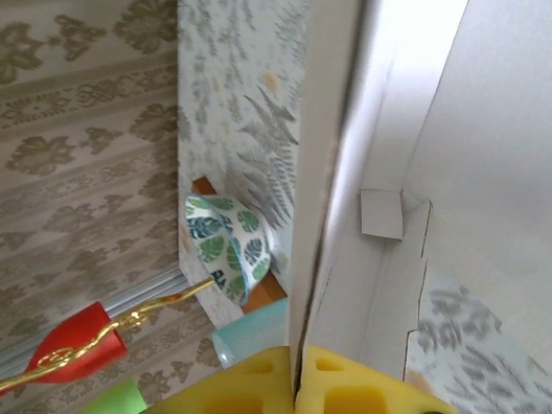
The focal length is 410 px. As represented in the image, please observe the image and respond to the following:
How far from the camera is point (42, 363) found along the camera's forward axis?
415mm

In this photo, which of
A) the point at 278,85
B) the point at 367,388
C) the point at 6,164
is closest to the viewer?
the point at 367,388

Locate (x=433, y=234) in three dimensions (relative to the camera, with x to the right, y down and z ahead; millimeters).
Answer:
(88, 16, 226)

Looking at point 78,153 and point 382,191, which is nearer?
point 382,191

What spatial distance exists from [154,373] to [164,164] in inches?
18.87

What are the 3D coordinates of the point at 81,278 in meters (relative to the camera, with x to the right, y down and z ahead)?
(-0.349, 0.128, 0.736)

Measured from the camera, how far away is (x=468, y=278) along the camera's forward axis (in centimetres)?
21.7

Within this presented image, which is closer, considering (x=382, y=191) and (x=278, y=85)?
(x=382, y=191)

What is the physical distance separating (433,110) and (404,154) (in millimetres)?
30

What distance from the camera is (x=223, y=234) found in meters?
0.461

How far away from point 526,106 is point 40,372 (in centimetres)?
49.2

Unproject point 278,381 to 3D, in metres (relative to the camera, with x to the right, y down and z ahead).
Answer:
(0.000, 0.031, 0.073)

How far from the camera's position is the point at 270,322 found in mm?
345

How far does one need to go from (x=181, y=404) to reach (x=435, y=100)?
0.175 meters

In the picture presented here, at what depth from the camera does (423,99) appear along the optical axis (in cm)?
19.3

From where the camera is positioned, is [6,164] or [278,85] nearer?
[278,85]

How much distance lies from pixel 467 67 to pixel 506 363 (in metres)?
0.162

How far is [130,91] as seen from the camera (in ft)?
1.514

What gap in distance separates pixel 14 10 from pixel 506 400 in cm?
45.1

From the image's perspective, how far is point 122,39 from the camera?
1.329 feet

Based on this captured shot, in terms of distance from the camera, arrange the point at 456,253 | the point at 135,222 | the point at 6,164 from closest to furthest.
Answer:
the point at 456,253 < the point at 6,164 < the point at 135,222

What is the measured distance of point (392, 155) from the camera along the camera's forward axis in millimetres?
217

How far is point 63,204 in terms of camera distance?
55.0cm
